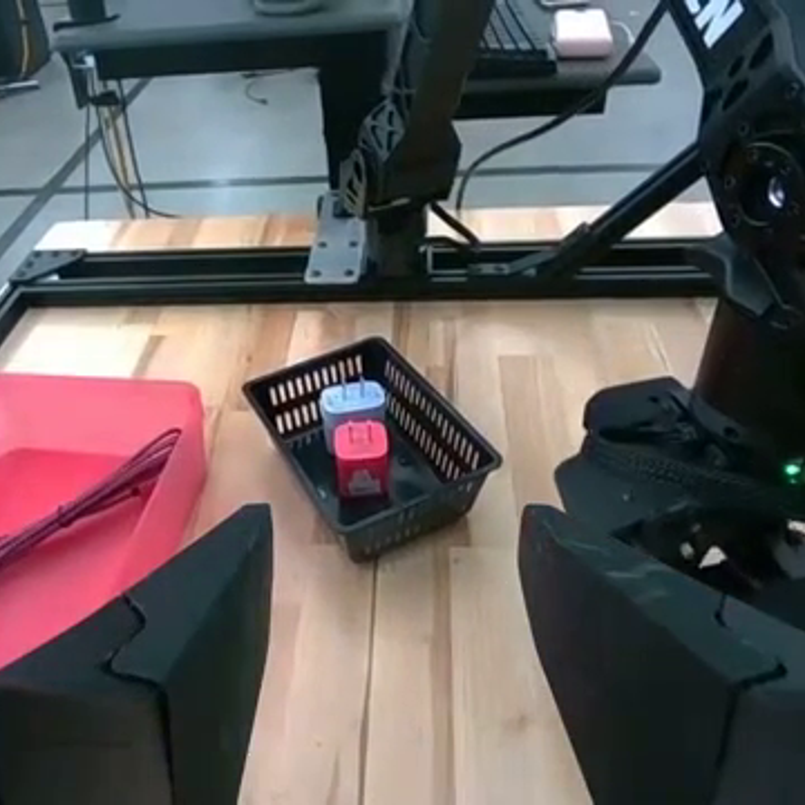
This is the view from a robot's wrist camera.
TCP approach distance the small black basket @ (443, 455): 13.8 inches.
the small black basket @ (443, 455) left-right offset relative to the gripper: Right: 2.5 inches.
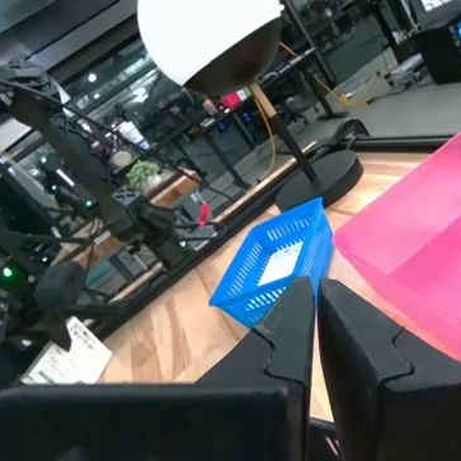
TCP approach distance the blue basket @ (246, 299): 10.8 inches.
the blue basket @ (246, 299) left-right offset relative to the gripper: Left: 1.9 inches.
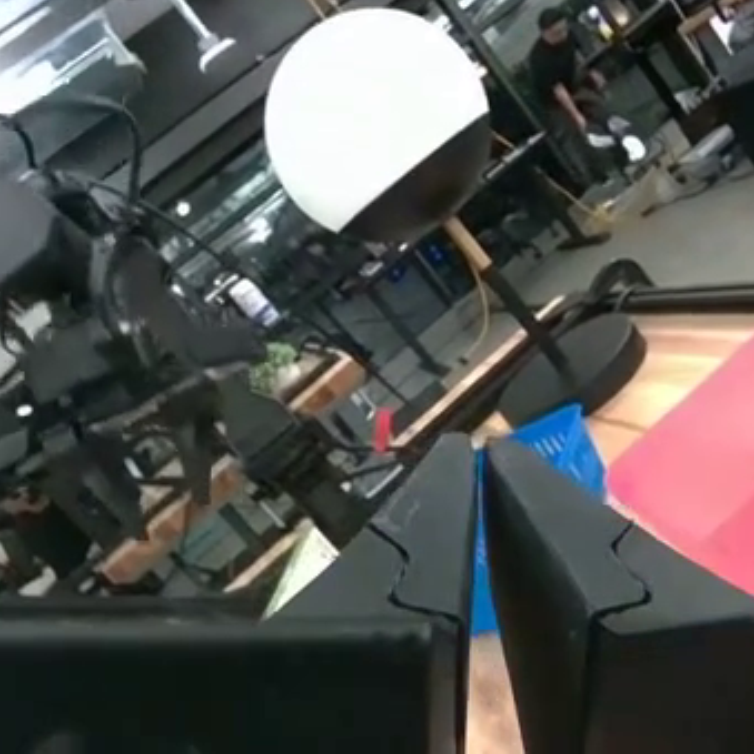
TCP approach distance the blue basket @ (554, 434): 14.8 inches.
the blue basket @ (554, 434) left-right offset relative to the gripper: Right: 3.4 inches.
